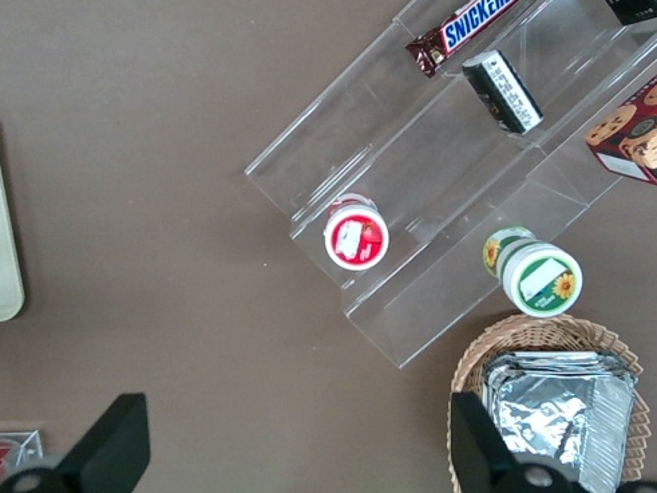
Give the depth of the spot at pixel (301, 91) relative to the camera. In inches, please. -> 22.3 in
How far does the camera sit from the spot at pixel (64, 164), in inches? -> 23.4 in
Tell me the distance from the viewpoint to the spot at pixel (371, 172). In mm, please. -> 592 mm
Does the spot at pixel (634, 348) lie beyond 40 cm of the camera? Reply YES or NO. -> YES
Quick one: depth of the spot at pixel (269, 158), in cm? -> 58.5 cm
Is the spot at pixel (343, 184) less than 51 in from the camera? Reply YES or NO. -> YES
